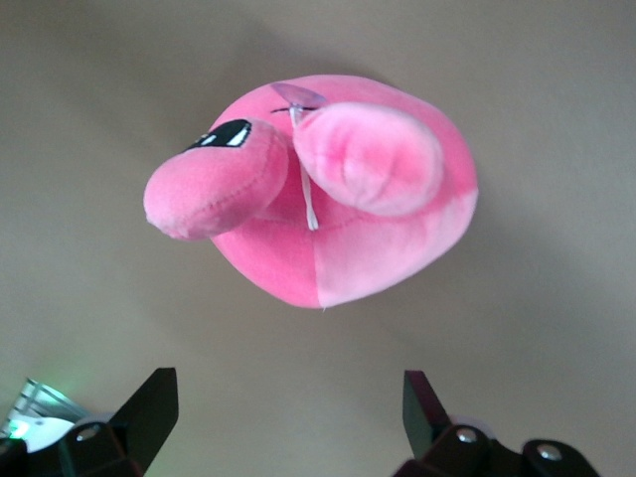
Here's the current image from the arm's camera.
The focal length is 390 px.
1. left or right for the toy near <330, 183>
Right.
